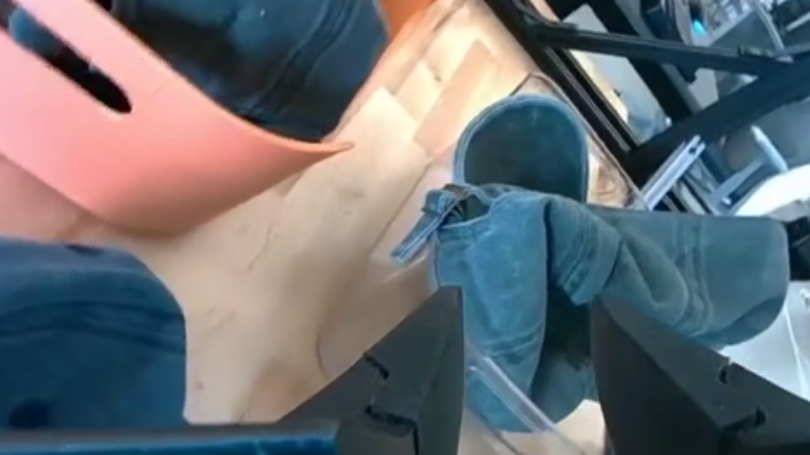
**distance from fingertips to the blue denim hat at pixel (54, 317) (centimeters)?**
That's about 14.4 cm.

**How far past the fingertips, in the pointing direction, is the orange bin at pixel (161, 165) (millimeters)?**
The orange bin at pixel (161, 165) is 104 mm ahead.

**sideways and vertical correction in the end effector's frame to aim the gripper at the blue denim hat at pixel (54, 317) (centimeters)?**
To line the gripper up with the blue denim hat at pixel (54, 317) in its own frame, it should move 13.4 cm to the left and 2.7 cm down.

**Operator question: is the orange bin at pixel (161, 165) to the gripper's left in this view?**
yes

